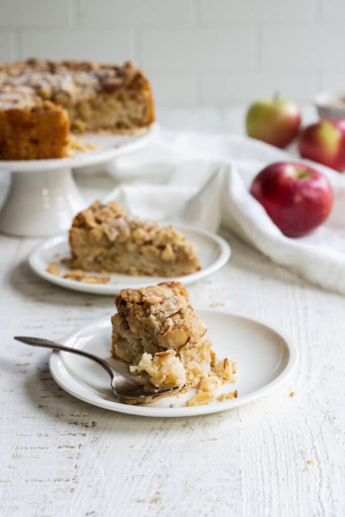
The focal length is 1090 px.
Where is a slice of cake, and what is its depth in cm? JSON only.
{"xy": [128, 244], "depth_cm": 95.8}
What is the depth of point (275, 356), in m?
0.787
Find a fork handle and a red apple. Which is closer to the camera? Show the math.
Fork handle: pixel (66, 349), depth ≈ 77.9 cm
Red apple: pixel (294, 197), depth ≈ 105.5 cm
Comparison: 77.9 < 105.5
Closer: fork handle
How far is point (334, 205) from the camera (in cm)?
110.0
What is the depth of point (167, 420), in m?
0.741
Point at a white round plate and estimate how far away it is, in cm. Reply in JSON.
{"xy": [227, 340], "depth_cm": 81.7}
